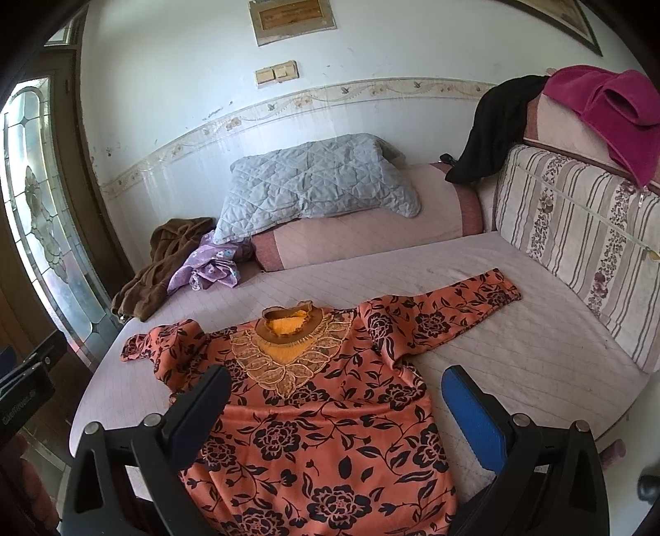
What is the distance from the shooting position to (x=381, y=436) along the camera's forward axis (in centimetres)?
29.8

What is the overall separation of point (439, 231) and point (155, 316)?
983 millimetres

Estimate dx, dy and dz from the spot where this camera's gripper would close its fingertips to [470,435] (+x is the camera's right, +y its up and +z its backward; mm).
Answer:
(53, -21, 52)

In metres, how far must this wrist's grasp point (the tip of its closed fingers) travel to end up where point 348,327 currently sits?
0.382

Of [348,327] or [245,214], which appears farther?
[245,214]

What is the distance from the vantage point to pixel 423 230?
0.757 metres

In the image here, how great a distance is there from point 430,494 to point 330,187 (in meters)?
0.719

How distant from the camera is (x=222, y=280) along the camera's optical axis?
29.26 inches

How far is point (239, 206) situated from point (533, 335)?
2.717ft

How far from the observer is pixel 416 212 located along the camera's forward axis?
72.8 cm

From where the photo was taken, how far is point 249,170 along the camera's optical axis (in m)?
0.800

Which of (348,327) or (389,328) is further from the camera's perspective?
(348,327)

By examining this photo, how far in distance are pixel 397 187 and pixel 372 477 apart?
0.701m

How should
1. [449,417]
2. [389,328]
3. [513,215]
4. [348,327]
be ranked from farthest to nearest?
[513,215]
[348,327]
[389,328]
[449,417]

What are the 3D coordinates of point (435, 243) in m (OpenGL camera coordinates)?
(0.326, 0.152, -0.762)

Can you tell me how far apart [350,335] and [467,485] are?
0.344 metres

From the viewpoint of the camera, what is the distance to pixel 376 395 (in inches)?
14.27

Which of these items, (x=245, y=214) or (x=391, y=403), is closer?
(x=391, y=403)

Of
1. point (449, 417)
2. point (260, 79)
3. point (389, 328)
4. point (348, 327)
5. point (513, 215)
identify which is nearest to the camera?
point (449, 417)

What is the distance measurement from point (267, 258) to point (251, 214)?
170mm

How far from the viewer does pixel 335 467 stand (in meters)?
0.273

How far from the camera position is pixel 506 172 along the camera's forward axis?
1.963 feet

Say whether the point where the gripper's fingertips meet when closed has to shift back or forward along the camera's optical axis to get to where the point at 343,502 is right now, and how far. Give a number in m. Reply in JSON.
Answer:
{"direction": "forward", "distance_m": 0.102}

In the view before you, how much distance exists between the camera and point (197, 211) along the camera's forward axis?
3.311ft

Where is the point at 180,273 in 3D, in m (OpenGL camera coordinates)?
(-0.507, 0.054, -0.726)

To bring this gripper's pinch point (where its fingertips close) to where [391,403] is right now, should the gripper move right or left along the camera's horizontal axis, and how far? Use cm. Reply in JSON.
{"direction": "right", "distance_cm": 8.0}

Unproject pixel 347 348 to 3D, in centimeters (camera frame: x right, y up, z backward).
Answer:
(2.6, -10.8, -46.1)
